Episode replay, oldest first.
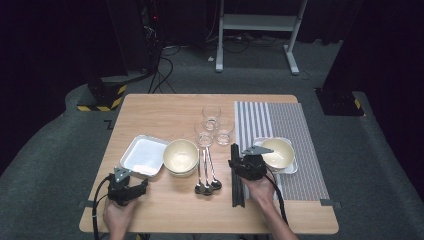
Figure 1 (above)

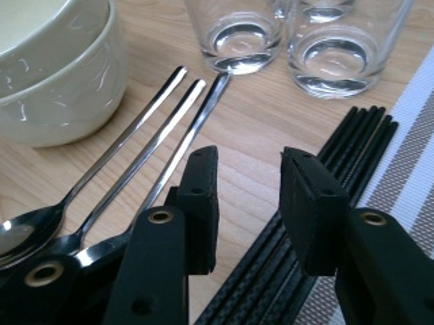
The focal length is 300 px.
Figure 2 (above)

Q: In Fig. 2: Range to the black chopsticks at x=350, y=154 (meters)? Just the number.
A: 0.165
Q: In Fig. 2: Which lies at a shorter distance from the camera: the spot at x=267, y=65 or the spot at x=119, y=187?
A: spot at x=119, y=187
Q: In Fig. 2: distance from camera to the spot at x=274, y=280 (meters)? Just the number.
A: 0.135
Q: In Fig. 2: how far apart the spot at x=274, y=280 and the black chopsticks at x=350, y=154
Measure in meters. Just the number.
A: 0.082
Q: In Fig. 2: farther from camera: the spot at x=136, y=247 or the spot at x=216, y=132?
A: spot at x=216, y=132
